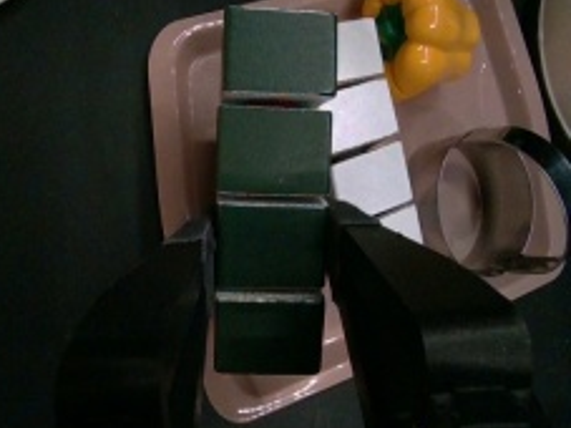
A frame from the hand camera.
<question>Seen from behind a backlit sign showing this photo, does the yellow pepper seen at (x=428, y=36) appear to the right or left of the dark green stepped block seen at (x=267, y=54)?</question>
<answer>left</answer>
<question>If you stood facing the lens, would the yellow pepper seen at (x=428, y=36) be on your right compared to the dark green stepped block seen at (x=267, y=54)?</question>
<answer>no</answer>
